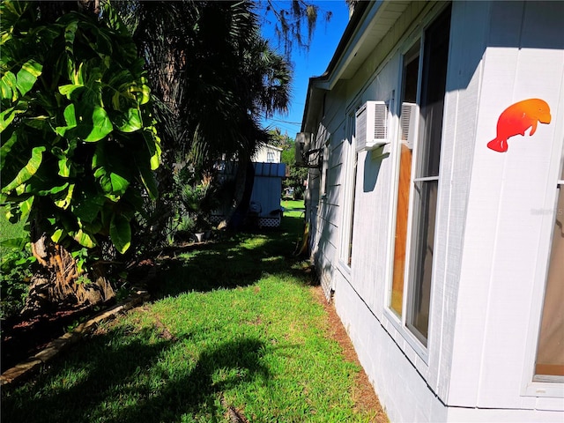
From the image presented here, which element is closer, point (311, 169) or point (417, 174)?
point (417, 174)

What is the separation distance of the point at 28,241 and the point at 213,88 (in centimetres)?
319

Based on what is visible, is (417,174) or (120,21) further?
(120,21)

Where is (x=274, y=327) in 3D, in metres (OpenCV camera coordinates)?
(-0.09, 1.43, 4.08)

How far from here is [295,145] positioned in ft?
31.5

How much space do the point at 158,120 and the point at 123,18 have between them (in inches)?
63.5

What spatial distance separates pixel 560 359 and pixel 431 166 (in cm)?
122

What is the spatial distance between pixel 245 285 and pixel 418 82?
14.7 ft

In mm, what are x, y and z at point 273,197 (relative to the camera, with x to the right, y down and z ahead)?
(-391, -638, 15398)

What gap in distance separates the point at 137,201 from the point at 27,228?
1390mm

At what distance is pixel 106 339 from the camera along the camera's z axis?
11.7 ft

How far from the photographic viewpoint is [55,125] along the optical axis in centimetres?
312

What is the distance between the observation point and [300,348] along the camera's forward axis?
356cm

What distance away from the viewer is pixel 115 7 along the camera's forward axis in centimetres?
432

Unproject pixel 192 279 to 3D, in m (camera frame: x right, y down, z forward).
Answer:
(-1.62, 1.24, 5.98)

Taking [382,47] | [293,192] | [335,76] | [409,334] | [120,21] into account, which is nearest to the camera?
[409,334]

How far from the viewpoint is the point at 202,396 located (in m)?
2.70

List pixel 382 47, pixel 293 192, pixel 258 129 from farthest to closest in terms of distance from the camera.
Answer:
pixel 293 192, pixel 258 129, pixel 382 47

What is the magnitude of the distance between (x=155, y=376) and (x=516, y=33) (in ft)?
11.4

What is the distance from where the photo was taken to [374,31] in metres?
3.00

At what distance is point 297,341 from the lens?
3.72 m

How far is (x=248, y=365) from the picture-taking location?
318 cm

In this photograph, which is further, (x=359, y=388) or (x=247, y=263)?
(x=247, y=263)
